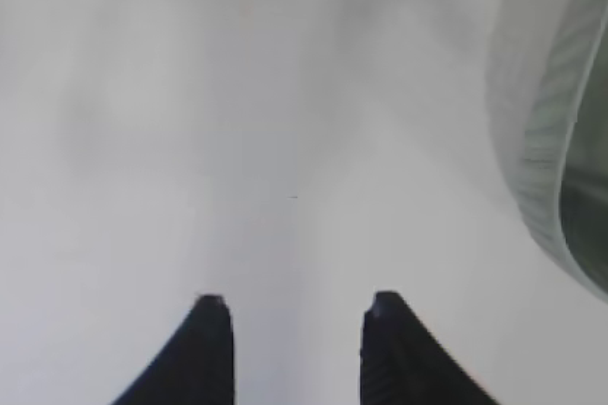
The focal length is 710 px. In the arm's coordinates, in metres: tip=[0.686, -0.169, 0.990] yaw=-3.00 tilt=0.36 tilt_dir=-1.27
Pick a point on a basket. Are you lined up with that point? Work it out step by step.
Basket: pixel (559, 134)
Spot straight below the gripper: (311, 189)
Offset right in the image ≈ 0.080 m
Offset up in the image ≈ 0.027 m
Image right, in the arm's axes = (cos(yaw), sin(yaw)) = (cos(-3.00), sin(-3.00)) = (-0.990, -0.141)
Image up, in the arm's axes = (-sin(yaw), cos(yaw)) = (0.141, -0.990)
Move = offset right × image right + offset up × image up = 0.080 × (-0.990, -0.141) + 0.027 × (0.141, -0.990) = (-0.075, -0.038) m
New position = tip + move = (0.686, -0.169) + (-0.075, -0.038) = (0.611, -0.207) m
Distance to move = √((-0.075)² + (-0.038)²) = 0.084 m
Lined up (within 0.02 m)? 0.084 ≥ 0.02, so no
